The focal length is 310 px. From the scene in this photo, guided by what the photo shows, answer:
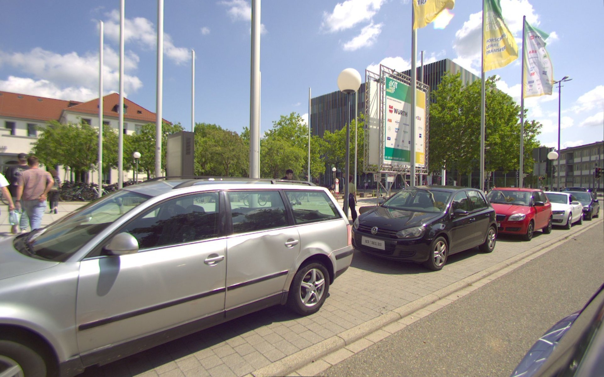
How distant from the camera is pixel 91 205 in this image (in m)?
3.26

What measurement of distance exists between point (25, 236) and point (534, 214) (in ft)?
36.8

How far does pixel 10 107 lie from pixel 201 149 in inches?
2031

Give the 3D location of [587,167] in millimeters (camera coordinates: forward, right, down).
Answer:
(77385, 71774, -4146)

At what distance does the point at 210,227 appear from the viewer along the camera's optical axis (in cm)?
426

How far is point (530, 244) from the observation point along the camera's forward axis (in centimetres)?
834

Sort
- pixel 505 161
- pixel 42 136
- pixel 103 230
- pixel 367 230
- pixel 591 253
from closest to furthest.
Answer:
1. pixel 103 230
2. pixel 367 230
3. pixel 591 253
4. pixel 42 136
5. pixel 505 161

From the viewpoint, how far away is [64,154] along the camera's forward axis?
22.7 m

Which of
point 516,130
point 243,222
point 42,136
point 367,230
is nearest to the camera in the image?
point 243,222

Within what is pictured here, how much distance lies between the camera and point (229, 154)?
26864mm

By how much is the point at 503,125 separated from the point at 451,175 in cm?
5558

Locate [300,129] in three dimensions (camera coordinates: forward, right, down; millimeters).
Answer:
(49658, 433, -8530)

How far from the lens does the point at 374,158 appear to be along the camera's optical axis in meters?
11.6

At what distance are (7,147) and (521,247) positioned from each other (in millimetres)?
47053

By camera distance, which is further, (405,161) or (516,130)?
(516,130)

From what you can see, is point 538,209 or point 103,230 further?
point 538,209

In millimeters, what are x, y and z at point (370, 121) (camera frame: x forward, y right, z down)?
(11314, 2616, -2218)

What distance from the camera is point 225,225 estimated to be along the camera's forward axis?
435 centimetres

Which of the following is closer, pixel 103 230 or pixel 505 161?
pixel 103 230

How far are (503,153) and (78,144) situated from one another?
3193 cm

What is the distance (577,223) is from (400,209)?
39.8 feet

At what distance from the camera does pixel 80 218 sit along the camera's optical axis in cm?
319

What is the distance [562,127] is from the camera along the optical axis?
38.5 m
